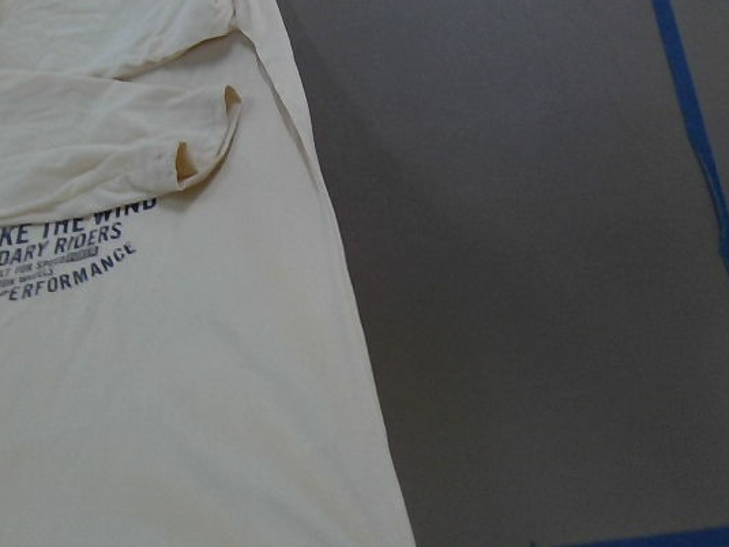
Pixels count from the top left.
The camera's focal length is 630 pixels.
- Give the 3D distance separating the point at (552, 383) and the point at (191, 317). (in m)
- 0.196 m.
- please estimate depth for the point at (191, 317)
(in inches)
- 13.2 in.
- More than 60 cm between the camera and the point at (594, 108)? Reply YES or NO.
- NO.
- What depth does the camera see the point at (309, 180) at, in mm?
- 353 mm.
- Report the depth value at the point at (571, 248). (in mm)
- 348 mm.
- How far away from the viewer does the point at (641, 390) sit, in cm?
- 33.1 cm.
